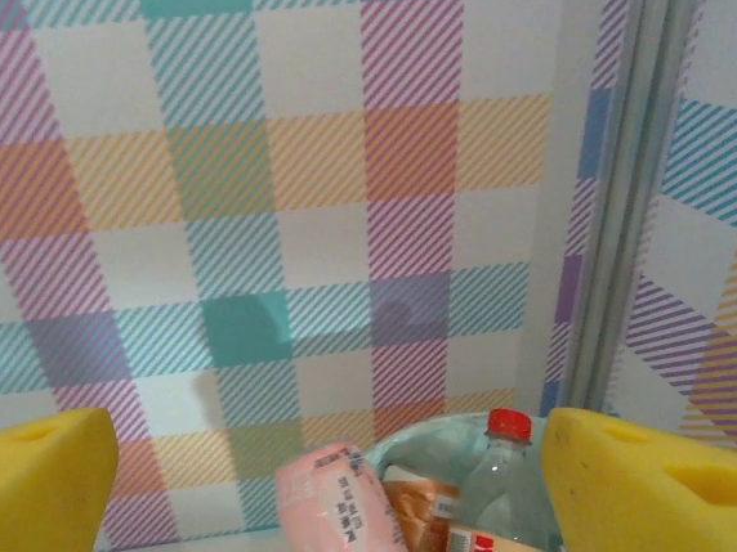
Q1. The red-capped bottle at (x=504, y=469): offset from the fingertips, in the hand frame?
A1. That's 14.0 centimetres to the right, 25.7 centimetres down and 20.7 centimetres forward.

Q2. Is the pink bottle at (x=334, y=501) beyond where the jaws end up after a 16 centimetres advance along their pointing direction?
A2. no

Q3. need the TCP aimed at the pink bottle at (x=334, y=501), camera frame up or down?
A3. It's down.

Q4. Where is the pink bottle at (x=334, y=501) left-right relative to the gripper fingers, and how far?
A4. Should be 0.5 centimetres to the right.

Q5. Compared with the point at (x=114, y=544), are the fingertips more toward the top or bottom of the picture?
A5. The fingertips are closer to the top edge than the point at (x=114, y=544).

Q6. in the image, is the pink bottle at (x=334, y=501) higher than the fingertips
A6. No.

